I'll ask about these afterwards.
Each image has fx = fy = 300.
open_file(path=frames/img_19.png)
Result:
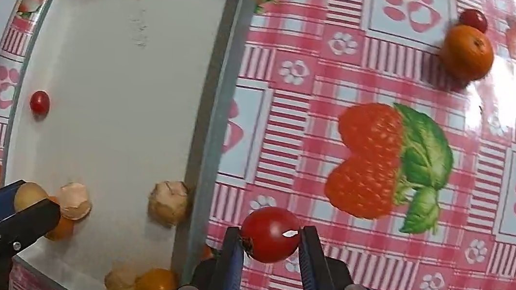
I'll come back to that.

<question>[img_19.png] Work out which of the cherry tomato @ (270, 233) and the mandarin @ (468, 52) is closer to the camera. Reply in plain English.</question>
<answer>Pretty sure it's the cherry tomato.</answer>
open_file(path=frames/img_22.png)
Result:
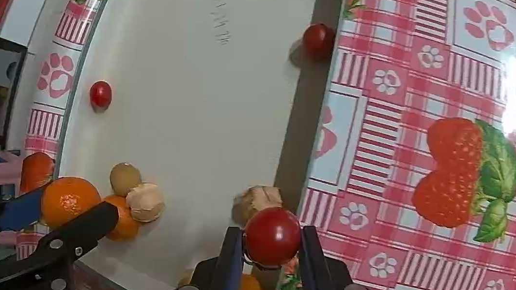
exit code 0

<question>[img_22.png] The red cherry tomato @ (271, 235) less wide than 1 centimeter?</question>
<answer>Nope.</answer>
